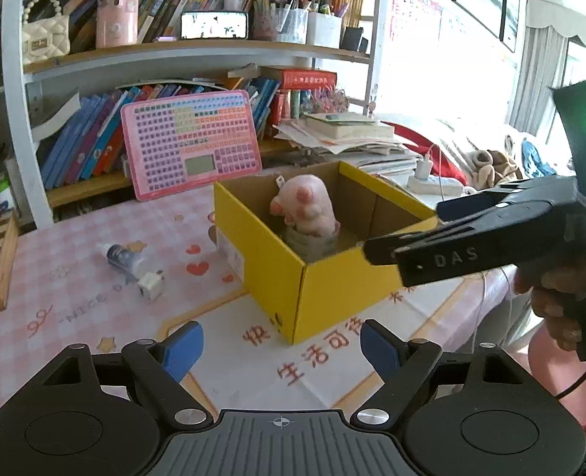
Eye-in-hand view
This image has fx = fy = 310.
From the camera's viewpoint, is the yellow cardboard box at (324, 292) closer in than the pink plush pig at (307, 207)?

yes

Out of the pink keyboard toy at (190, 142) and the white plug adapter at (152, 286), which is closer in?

the white plug adapter

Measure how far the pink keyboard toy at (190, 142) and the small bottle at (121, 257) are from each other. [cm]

approximately 35.5 centimeters

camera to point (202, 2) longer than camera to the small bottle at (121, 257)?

yes

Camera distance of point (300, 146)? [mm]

approximately 765 millimeters

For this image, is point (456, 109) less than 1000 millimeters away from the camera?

no

